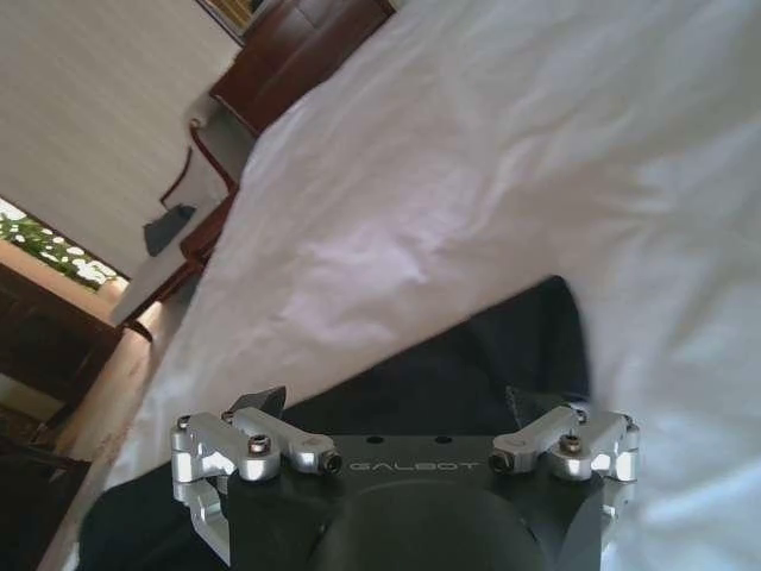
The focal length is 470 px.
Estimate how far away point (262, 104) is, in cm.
291.5
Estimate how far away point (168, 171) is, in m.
3.658
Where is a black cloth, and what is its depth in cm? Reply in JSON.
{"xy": [505, 365], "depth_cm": 29.1}
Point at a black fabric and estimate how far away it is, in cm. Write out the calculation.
Pixel: (159, 232)
Edges: (146, 244), (186, 205)
Span in the image = √((186 − 146)² + (244 − 205)²) = 56 px
Physical span ≈ 43.7 cm
Depth = focal length × physical span / span in the image = 470 × 43.7 / 56 = 366.8 cm
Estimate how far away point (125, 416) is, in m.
2.996
